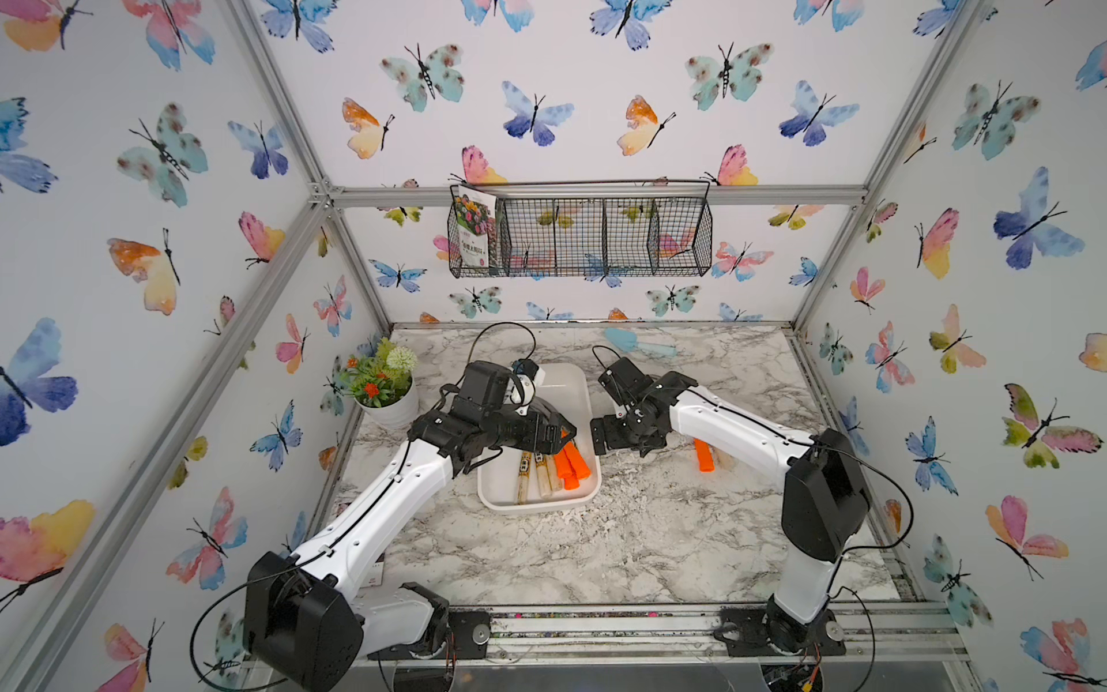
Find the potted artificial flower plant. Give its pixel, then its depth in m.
(383, 387), 0.916 m
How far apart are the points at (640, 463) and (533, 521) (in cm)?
26.5
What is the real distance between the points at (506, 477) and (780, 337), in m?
0.84
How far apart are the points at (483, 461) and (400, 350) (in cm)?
40.1
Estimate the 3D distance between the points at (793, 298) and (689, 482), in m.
0.61
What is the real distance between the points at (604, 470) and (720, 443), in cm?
42.6
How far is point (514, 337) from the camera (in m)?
1.21
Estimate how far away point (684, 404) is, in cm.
60.0
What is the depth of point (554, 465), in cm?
93.3
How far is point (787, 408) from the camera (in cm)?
105.9
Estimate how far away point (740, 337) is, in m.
1.21
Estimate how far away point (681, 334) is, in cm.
122.3
